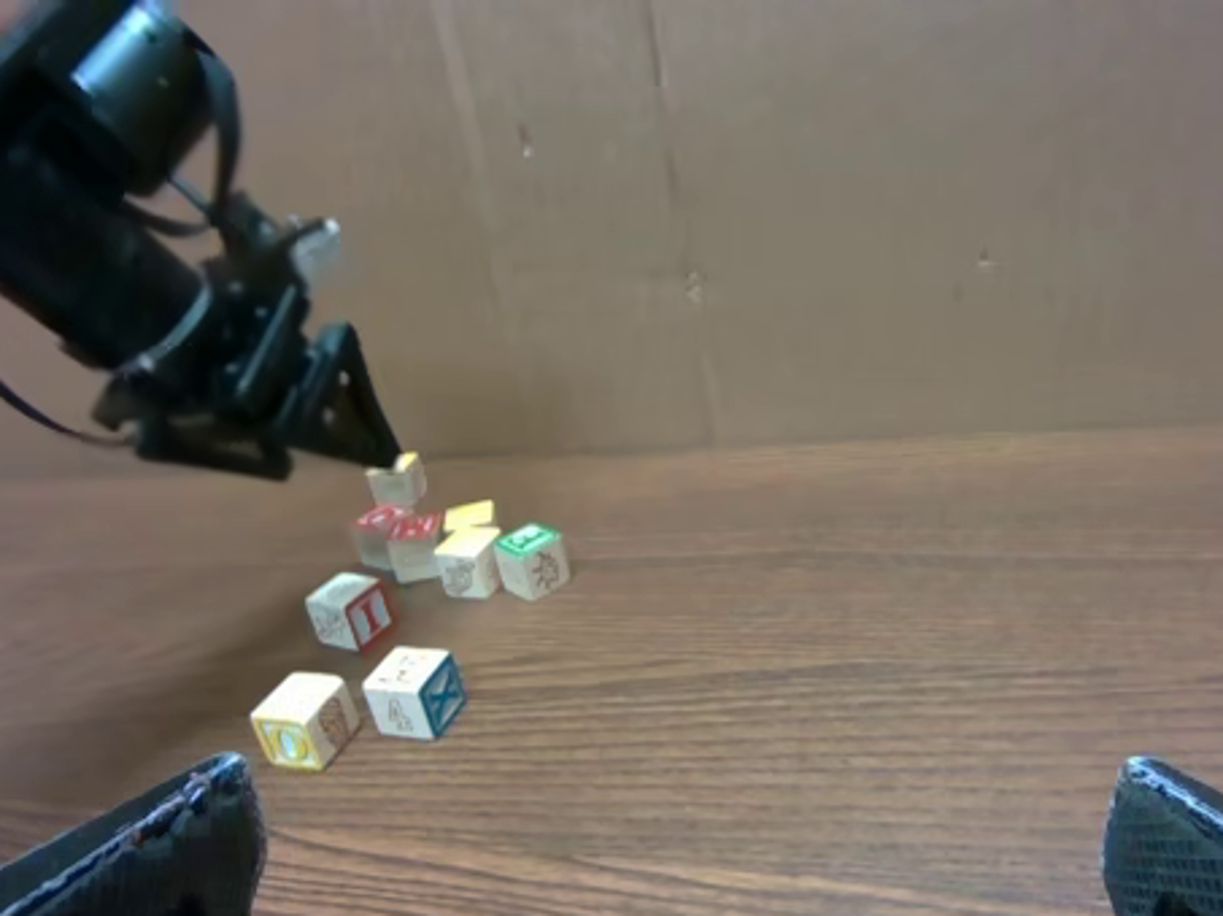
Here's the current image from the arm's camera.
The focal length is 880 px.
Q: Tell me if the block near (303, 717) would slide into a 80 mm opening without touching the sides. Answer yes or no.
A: Yes
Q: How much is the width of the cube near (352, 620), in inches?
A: Approx. 1.7 in
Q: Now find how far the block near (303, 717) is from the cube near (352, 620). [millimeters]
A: Approx. 91 mm
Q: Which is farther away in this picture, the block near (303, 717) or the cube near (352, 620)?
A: The cube
